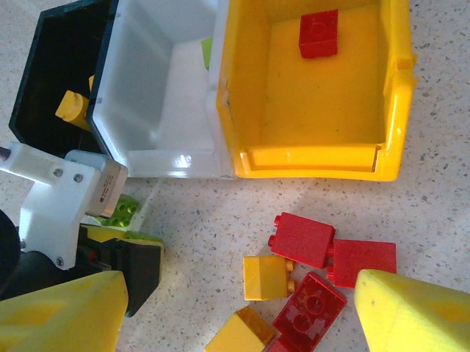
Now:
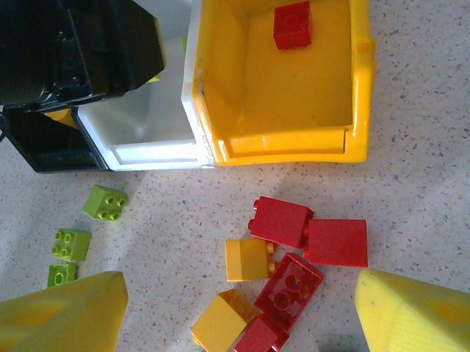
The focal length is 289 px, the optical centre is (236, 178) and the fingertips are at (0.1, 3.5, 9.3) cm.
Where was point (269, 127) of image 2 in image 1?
[291, 139]
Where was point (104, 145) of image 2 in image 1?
[118, 150]
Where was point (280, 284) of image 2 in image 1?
[300, 305]
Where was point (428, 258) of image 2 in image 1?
[458, 285]
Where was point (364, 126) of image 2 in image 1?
[399, 146]
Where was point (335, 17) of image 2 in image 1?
[365, 28]
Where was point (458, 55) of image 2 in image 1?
out of view
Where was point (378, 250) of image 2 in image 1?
[404, 273]
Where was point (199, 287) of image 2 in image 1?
[212, 302]
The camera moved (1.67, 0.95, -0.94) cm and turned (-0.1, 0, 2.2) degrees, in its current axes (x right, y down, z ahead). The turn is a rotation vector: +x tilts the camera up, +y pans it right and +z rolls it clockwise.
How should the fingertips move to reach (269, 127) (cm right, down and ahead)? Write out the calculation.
Same point in image 1: (291, 139)
Lens distortion: small
Without the rotation = (291, 139) rotated by (0.1, 0, -2.2) degrees = (289, 136)
Shift in x = 289 − 269 = 20 px
Pixels from centre = 289 − 236 = 53 px
Depth = (focal length × move right − pixels from centre × move ahead) ÷ shift = (289 × 1.67 − 53 × (-0.94)) ÷ 20 = (482.63 − (-49.82)) ÷ 20 = 532.45 ÷ 20 = 26.6 cm
Right of the camera = (x − centre x) × depth ÷ focal length = (269 − 236) × 26.6 ÷ 289 = 3.0 cm
Down from the camera = (y − centre y) × depth ÷ focal length = (127 − 178) × 26.6 ÷ 289 = -4.7 cm
From the fingertips = (right, down, depth) − fingertips = (3.0, -4.7, 26.6) − (0.1, 3.5, 9.3) = (2.9, -8.2, 17.3) cm
Between the fingers? no
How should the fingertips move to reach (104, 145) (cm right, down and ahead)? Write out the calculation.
Same point in image 1: (118, 150)
Lens distortion: small
Without the rotation = (118, 150) rotated by (0.1, 0, -2.2) degrees = (117, 154)
Shift in x = 117 − 104 = 13 px
Pixels from centre = 117 − 236 = -119 px
Depth = (focal length × move right − pixels from centre × move ahead) ÷ shift = (289 × 1.67 − (-119) × (-0.94)) ÷ 13 = (482.63 − 111.86) ÷ 13 = 370.77 ÷ 13 = 28.5 cm
Right of the camera = (x − centre x) × depth ÷ focal length = (104 − 236) × 28.5 ÷ 289 = -13.0 cm
Down from the camera = (y − centre y) × depth ÷ focal length = (145 − 178) × 28.5 ÷ 289 = -3.3 cm
From the fingertips = (right, down, depth) − fingertips = (-13.0, -3.3, 28.5) − (0.1, 3.5, 9.3) = (-13.1, -6.8, 19.2) cm
Between the fingers? no
